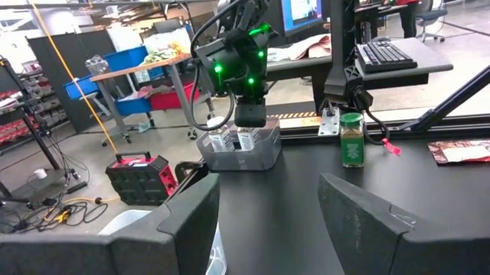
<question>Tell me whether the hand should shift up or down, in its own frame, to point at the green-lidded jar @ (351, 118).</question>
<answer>down</answer>
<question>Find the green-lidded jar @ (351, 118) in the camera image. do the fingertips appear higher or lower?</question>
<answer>lower</answer>
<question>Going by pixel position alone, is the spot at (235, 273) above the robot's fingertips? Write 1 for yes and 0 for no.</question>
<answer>0</answer>
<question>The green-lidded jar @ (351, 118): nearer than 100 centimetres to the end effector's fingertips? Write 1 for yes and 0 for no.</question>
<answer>1</answer>
